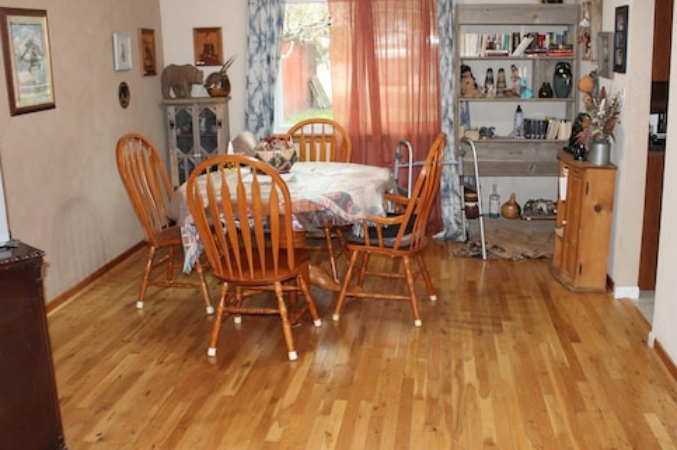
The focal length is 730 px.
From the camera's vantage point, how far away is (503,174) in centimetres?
568

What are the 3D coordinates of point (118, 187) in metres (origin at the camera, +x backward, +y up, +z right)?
(-5.42, 0.28, -1.61)

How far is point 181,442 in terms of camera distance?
288 cm

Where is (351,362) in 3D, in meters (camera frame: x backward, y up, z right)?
(-3.59, -0.67, 0.06)

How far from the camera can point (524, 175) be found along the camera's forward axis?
5677 millimetres

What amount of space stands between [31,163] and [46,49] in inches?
27.7

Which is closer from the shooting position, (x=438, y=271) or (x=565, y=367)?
(x=565, y=367)

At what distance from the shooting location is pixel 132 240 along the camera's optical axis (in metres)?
5.70

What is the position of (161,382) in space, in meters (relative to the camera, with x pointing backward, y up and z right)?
(-3.42, -0.73, -0.82)

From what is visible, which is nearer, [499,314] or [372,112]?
[499,314]

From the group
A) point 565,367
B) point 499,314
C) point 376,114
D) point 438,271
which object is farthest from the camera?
point 376,114

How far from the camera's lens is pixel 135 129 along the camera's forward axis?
5678 millimetres

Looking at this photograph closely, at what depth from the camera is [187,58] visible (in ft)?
20.4

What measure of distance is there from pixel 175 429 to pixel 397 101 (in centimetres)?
372

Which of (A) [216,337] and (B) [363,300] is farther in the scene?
(B) [363,300]

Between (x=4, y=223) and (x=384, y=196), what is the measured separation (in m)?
2.31

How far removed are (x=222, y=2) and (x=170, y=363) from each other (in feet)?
11.5

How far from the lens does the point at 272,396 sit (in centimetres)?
326

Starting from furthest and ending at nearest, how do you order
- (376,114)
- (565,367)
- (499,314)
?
(376,114) → (499,314) → (565,367)

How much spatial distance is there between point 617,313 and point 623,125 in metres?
1.10

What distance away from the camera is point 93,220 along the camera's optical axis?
5.01 m

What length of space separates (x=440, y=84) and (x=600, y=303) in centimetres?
237

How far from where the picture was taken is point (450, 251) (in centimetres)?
555
